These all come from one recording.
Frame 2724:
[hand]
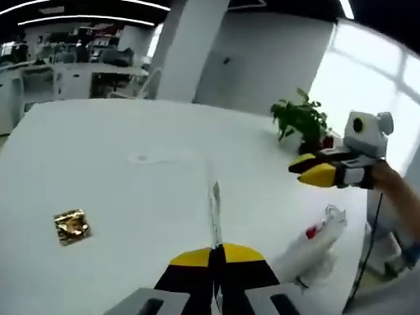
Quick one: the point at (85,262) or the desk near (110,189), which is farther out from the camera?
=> the desk near (110,189)
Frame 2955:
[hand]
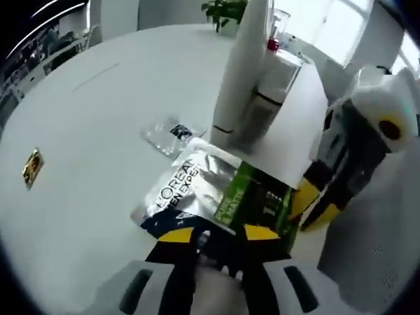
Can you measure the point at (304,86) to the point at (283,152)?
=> 0.4 meters
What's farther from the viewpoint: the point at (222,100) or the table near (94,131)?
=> the table near (94,131)
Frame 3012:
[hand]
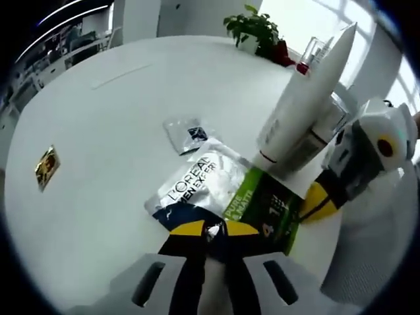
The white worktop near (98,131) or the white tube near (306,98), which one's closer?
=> the white tube
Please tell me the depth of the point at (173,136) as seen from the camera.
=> 0.2 meters
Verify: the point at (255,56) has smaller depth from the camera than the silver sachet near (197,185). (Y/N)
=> N
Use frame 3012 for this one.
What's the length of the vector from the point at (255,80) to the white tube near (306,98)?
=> 0.3 meters
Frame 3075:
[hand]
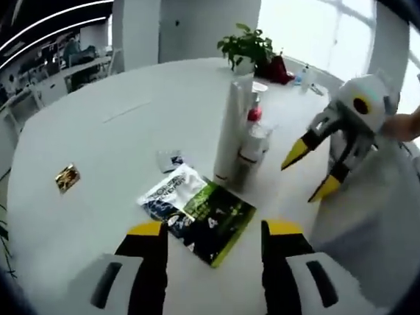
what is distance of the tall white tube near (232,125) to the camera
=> 0.2 meters
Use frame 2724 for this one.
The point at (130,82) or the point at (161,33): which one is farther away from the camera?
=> the point at (130,82)
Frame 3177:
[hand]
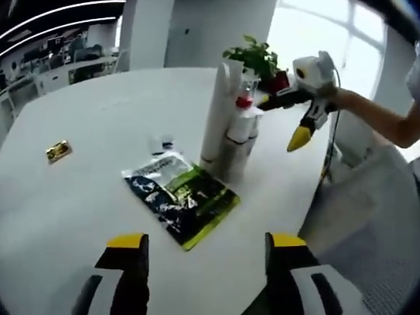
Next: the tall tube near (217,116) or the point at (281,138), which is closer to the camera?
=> the tall tube near (217,116)
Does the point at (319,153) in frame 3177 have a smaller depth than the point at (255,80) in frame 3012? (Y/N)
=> N
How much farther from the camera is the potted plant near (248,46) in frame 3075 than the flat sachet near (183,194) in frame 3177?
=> 0.5 meters
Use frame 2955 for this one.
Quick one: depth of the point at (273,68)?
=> 0.1 meters
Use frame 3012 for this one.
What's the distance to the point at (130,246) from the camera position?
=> 0.1 meters
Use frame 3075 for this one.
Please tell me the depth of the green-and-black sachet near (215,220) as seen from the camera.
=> 0.2 meters
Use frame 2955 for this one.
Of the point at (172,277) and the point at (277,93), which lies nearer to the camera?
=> the point at (172,277)
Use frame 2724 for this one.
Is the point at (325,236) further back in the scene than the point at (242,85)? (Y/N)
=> N
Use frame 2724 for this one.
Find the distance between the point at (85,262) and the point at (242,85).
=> 3.1 meters
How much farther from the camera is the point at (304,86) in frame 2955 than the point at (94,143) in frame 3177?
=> 0.1 meters
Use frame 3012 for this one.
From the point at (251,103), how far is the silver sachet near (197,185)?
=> 0.2 meters
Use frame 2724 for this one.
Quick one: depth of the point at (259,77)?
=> 2.6 meters
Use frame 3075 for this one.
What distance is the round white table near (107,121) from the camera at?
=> 0.4 meters
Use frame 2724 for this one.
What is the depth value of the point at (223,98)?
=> 3.2 meters
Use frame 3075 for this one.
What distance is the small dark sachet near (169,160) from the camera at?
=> 0.3 meters
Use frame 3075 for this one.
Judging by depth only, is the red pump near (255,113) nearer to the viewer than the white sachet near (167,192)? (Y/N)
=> Y
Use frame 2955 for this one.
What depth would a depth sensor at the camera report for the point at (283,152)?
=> 0.2 meters
